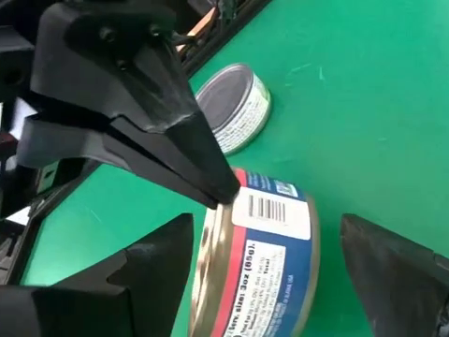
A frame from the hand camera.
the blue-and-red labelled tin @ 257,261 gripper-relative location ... left 0.004 meters, down 0.018 meters, forward 0.002 meters
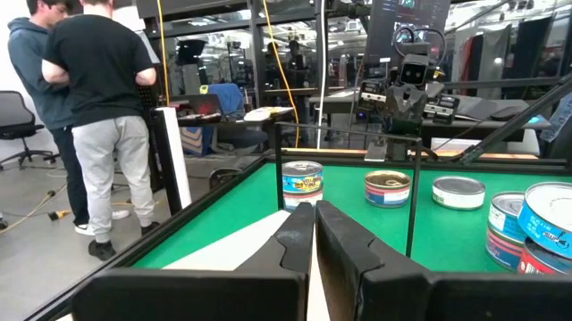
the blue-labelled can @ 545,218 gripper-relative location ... right 0.242 meters, down 0.092 meters, forward 0.150 meters
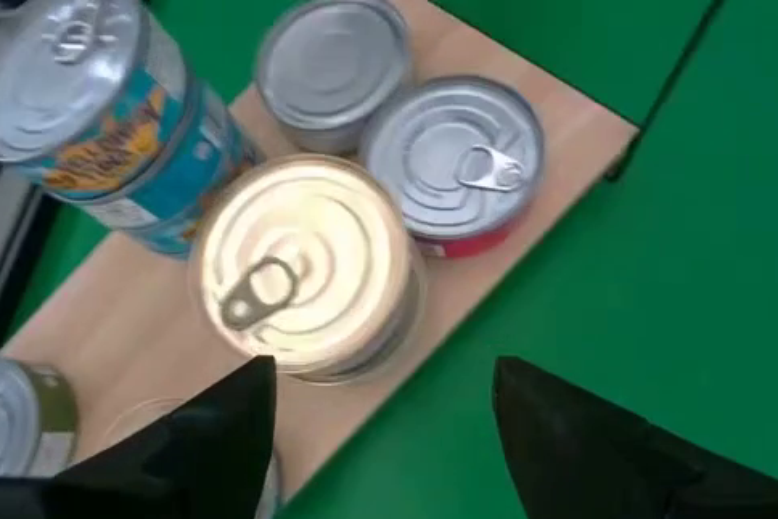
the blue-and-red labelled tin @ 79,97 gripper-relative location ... left 0.101 meters, up 0.058 meters, forward 0.104 meters
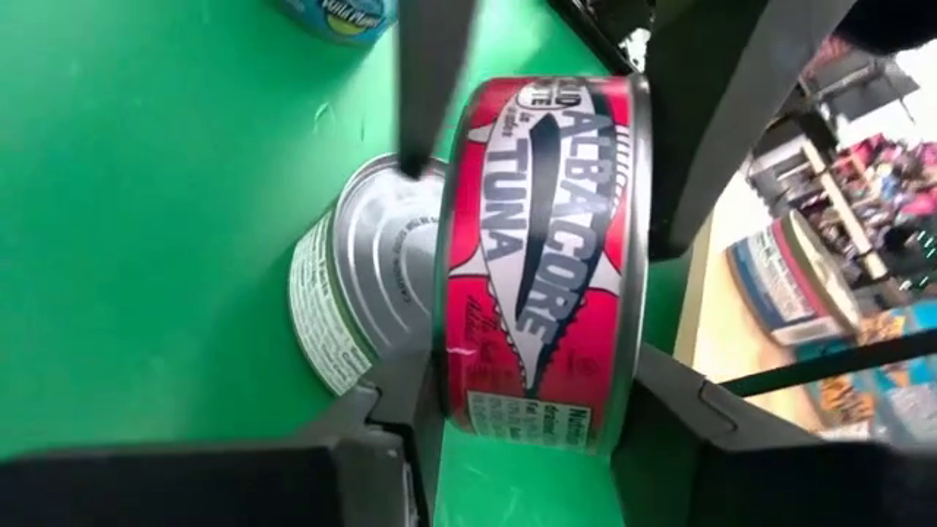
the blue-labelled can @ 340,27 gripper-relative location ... left 0.064 meters, up 0.079 meters, forward 0.126 meters
